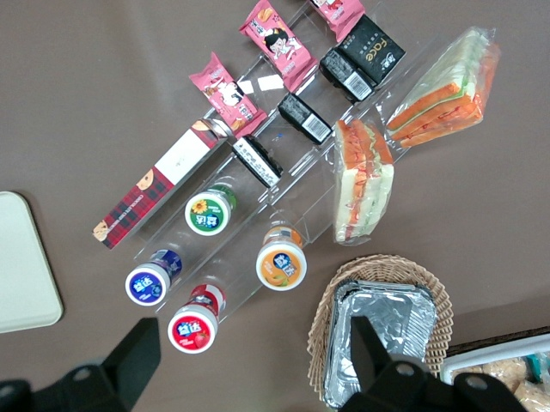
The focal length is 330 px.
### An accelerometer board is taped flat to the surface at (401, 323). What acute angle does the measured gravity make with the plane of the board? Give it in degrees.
80

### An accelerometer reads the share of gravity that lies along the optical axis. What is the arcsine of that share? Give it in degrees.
79

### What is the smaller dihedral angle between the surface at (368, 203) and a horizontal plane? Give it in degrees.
48

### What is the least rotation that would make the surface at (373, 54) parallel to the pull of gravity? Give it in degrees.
88

